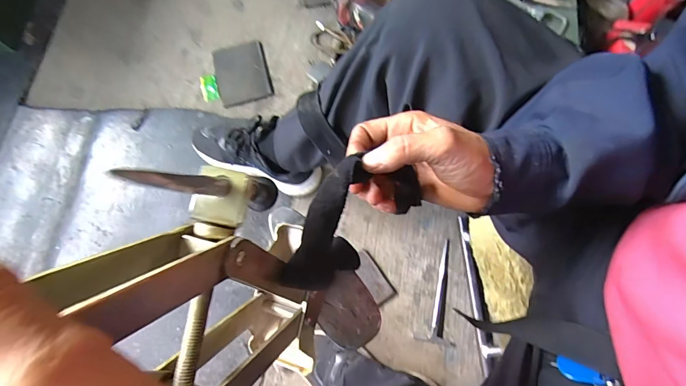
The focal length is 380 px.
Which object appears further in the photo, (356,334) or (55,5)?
(55,5)

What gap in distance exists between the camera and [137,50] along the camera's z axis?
0.84 m

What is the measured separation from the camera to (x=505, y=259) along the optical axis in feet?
1.57

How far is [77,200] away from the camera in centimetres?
73.1

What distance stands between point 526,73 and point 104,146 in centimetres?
76.8

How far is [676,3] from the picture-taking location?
2.103ft

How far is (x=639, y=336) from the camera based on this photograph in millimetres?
277

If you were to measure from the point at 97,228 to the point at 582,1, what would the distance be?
1.01 m

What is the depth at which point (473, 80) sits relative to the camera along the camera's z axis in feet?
1.26

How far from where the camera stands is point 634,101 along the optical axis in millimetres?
285

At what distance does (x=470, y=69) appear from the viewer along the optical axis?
1.258 feet

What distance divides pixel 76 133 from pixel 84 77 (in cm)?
13.1

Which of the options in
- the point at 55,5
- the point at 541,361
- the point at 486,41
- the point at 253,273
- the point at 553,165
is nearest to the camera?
the point at 253,273

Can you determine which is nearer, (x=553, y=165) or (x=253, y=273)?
(x=253, y=273)

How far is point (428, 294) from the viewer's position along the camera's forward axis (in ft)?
2.30

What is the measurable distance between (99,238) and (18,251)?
145 millimetres

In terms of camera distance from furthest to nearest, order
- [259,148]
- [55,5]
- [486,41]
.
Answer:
[55,5]
[259,148]
[486,41]

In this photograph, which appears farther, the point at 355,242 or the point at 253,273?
the point at 355,242

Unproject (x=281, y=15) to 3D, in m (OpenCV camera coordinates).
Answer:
(-0.139, -0.403, 0.869)

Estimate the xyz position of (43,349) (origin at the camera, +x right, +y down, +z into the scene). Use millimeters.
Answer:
(-82, 43, 103)

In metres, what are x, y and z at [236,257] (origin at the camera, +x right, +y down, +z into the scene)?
(-0.063, 0.038, 0.223)

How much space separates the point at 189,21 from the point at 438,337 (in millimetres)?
837

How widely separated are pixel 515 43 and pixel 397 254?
439mm
